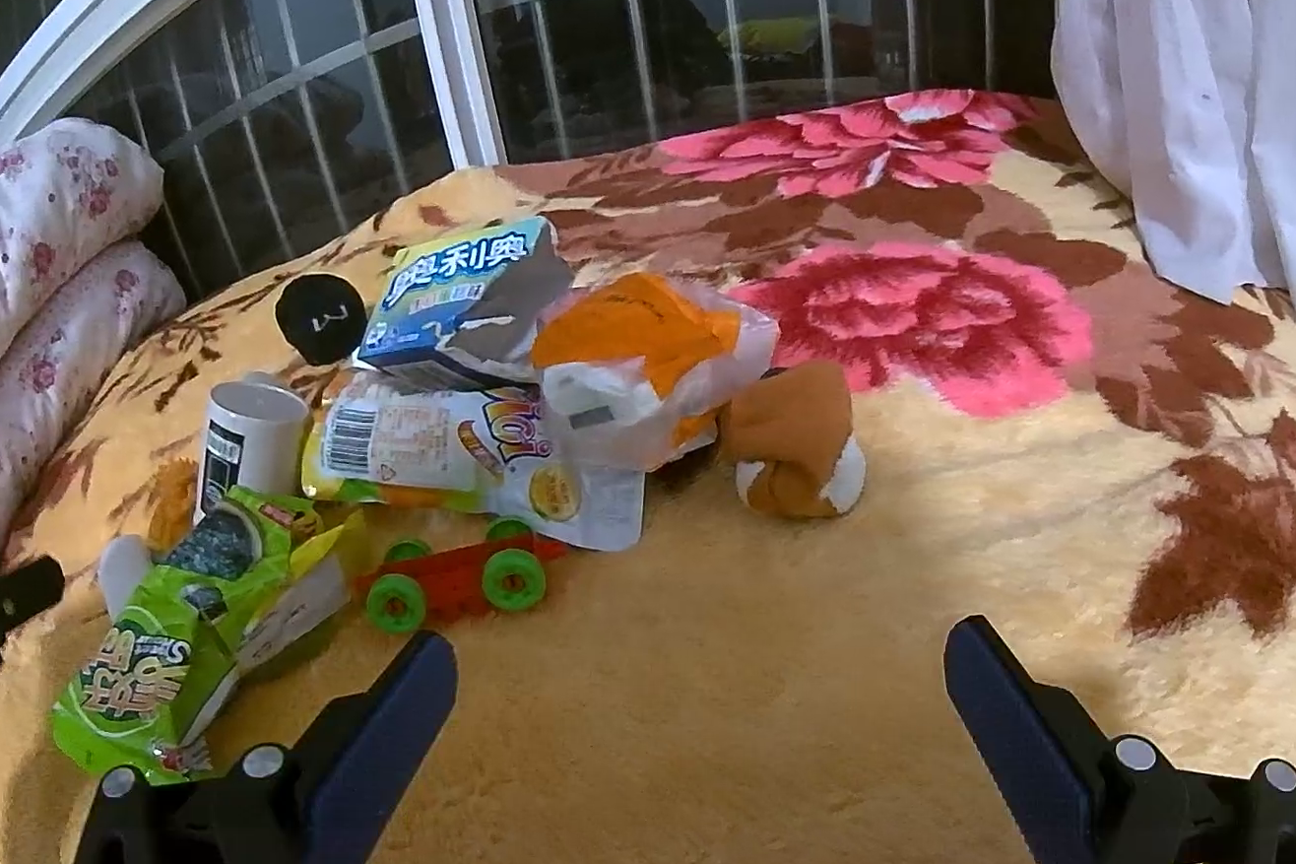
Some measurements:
If the orange-and-white bag near column 656, row 362 were picked up and set down at the white cup, it would have traveled across the image to the left.
Moving the brown plush toy over to the blue biscuit box near column 459, row 293 requires a horizontal shift in the frame to the left.
To be in the horizontal centre of the wrist-camera image, the yellow snack wrapper would need to be nudged to the right.
The orange-and-white bag near column 656, row 362 sits, compared with the red toy car, to the right in the photo.
the on-screen vertical direction for getting the orange-and-white bag near column 656, row 362 to the red toy car is down
